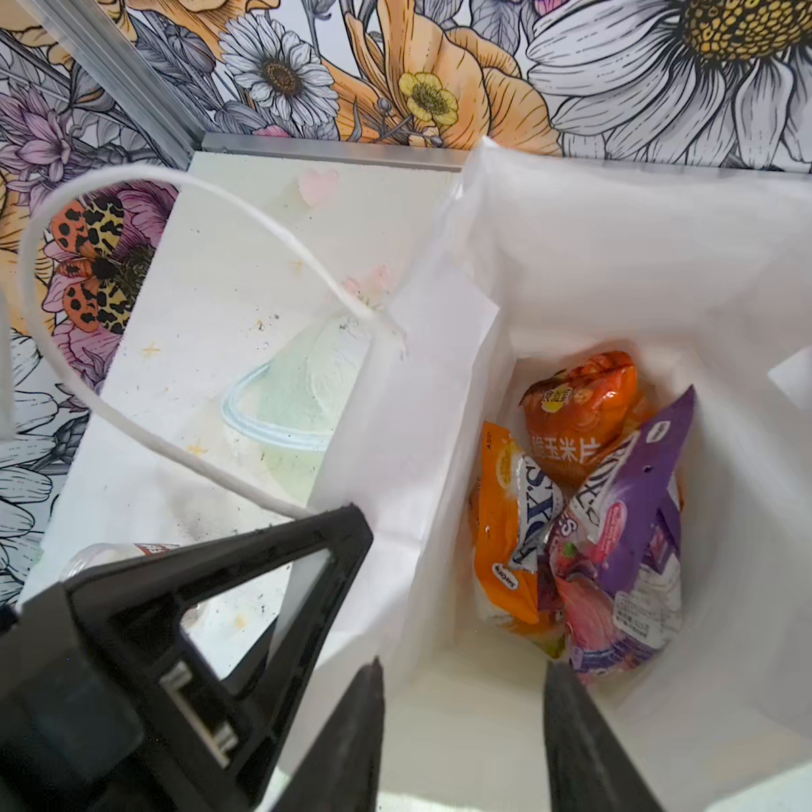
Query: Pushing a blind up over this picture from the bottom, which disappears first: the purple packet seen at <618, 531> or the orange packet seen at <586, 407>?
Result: the purple packet
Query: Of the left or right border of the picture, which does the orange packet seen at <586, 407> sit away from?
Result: left
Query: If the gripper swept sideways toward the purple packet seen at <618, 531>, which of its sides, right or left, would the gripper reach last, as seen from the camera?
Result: right
